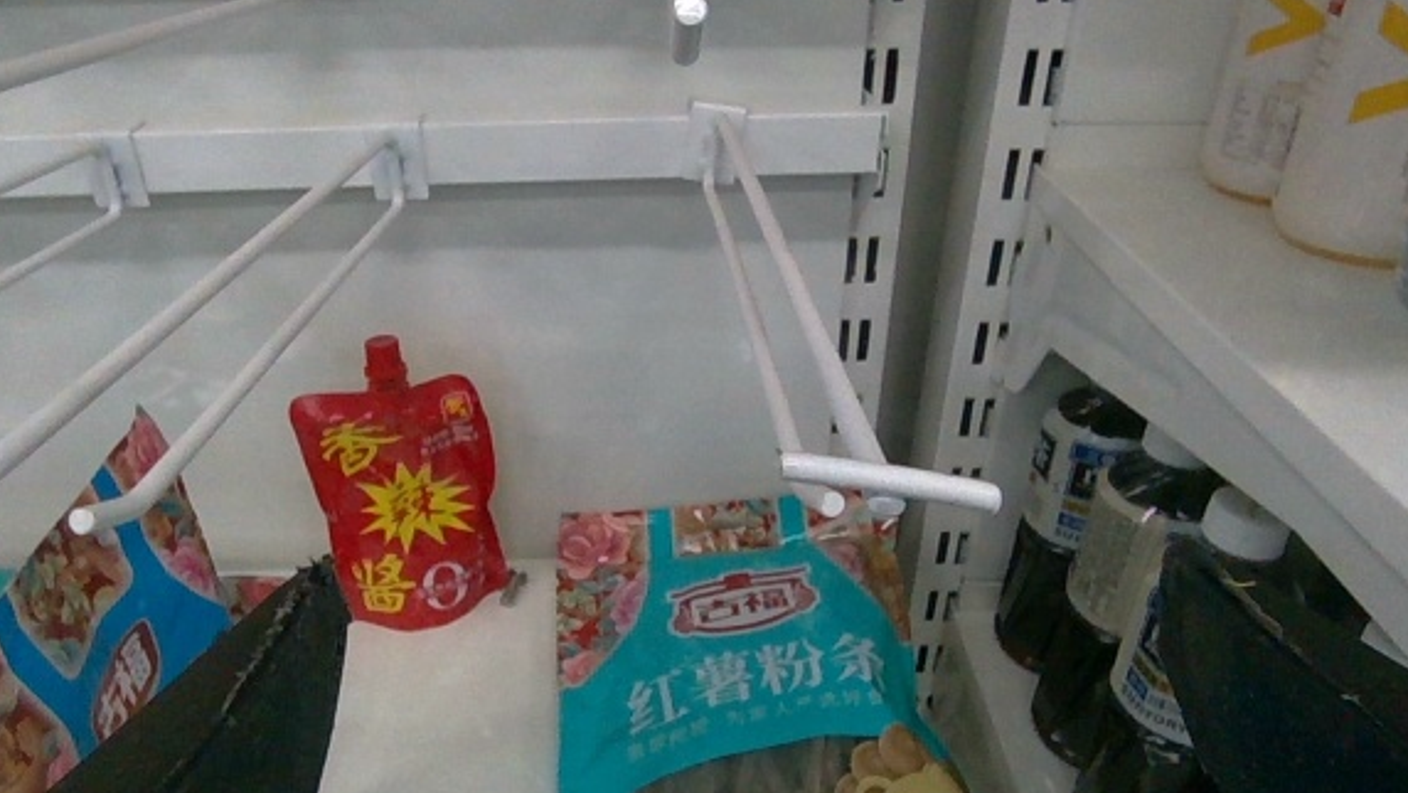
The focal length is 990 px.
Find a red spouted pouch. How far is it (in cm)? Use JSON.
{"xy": [397, 451], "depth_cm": 52.1}
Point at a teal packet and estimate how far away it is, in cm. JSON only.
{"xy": [747, 742], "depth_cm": 43.5}
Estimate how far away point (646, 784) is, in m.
0.436
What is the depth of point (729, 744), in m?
0.436
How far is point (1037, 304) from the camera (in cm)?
51.4
